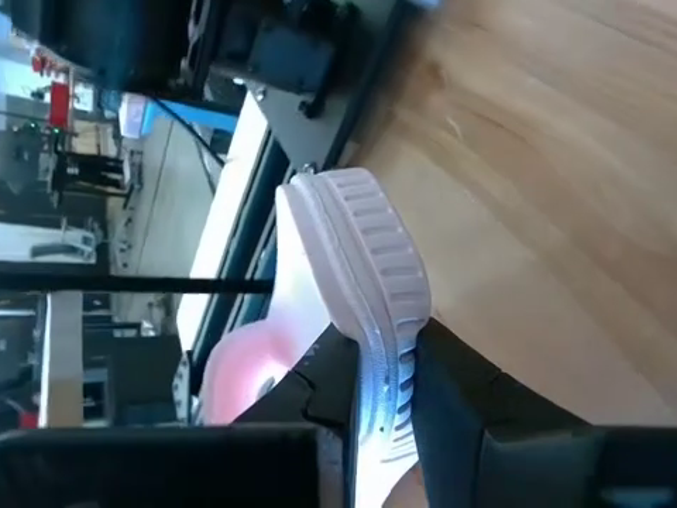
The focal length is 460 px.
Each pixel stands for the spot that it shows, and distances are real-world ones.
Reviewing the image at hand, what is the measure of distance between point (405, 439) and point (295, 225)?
0.06 meters

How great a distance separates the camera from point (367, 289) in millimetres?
97

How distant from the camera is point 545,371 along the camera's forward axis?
16.1cm

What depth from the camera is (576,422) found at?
0.06 meters

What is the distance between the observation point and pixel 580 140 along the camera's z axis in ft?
0.51

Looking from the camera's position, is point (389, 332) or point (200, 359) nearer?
point (389, 332)

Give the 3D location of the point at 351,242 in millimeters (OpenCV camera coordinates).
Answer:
(3, -3, 105)

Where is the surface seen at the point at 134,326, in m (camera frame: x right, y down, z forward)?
(-1.795, 0.641, 4.046)

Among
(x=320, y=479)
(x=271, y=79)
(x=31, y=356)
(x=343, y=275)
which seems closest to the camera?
(x=320, y=479)

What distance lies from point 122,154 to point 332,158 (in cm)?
576.3

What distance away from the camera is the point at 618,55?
0.478ft

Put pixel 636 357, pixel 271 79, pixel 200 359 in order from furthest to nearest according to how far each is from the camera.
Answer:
pixel 200 359, pixel 271 79, pixel 636 357

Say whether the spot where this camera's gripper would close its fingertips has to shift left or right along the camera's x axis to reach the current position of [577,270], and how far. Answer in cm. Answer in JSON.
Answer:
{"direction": "right", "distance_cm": 6.9}

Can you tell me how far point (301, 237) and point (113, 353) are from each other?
3561mm

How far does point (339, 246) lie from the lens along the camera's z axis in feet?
0.34

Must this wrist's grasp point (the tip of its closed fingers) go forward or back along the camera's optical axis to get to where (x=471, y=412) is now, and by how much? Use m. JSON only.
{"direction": "back", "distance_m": 0.045}

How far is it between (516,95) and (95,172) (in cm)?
575.9

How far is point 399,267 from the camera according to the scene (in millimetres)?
102

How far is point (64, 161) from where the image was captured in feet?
16.02

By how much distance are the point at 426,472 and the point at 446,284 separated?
0.12 metres

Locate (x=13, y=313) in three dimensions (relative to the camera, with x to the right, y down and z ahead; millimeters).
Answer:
(-2663, 492, 3762)

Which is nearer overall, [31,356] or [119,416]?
[119,416]

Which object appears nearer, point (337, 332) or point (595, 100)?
point (337, 332)

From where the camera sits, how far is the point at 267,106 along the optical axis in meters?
0.31

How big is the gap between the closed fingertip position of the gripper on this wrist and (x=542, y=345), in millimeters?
82

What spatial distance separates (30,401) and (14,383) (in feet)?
0.64

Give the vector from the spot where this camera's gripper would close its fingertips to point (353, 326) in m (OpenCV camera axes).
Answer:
(-0.010, -0.005, -0.017)
